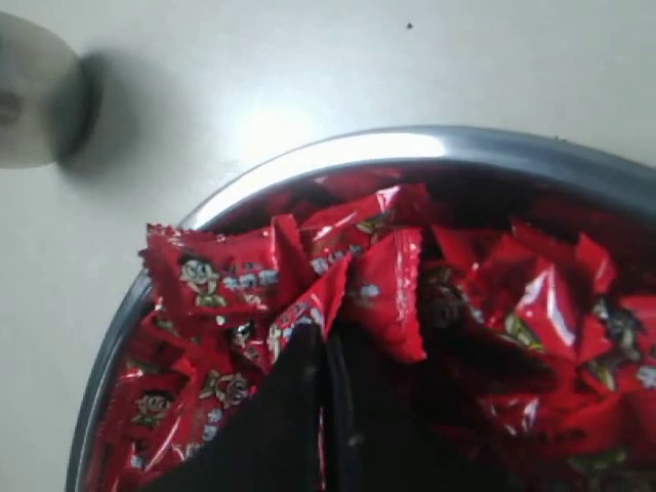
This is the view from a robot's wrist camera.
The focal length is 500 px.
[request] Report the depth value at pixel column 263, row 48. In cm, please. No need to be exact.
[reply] 19
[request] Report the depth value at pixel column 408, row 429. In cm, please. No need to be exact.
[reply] 7
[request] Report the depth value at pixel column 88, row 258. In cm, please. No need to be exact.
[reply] 25
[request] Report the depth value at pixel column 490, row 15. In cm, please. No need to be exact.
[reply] 14
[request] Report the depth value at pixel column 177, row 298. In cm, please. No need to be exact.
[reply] 13
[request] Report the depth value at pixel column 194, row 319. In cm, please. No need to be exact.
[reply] 14
